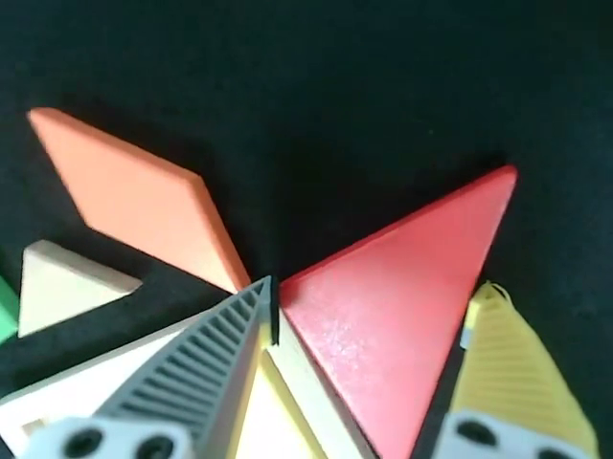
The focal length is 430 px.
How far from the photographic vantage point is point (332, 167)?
0.371 feet

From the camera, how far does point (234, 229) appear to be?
12.4 cm

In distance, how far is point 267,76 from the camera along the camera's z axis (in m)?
0.109

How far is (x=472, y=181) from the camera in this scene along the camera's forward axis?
10.7 centimetres

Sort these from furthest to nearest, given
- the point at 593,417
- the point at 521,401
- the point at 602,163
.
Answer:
1. the point at 593,417
2. the point at 602,163
3. the point at 521,401

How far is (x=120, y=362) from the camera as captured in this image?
14.0cm

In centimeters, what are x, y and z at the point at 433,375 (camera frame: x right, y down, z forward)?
(3.8, 4.2, 12.1)

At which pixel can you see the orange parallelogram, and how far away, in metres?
[134,196], 0.118 metres

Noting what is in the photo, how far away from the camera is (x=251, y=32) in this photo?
0.106 m

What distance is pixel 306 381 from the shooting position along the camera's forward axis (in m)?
0.131

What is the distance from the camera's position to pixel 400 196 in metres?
0.112

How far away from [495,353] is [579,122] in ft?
0.182

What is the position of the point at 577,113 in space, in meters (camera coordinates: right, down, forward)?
(0.063, -0.025, 0.099)

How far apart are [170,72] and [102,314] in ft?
0.267

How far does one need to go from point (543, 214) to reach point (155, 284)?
11.0 centimetres

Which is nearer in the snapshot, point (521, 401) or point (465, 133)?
point (521, 401)

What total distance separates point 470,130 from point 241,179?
5.9cm
